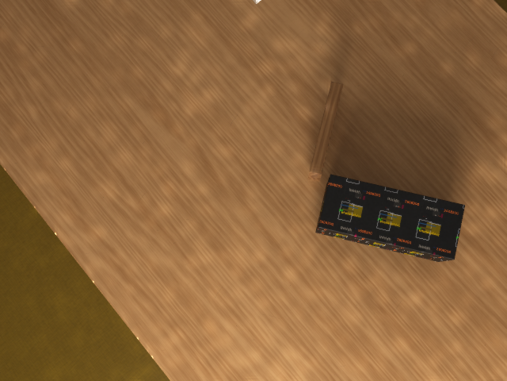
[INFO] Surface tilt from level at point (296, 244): 0°
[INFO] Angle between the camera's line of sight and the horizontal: 80°
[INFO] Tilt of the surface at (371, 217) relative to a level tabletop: 0°
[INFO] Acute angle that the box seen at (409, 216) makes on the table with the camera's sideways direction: 14°
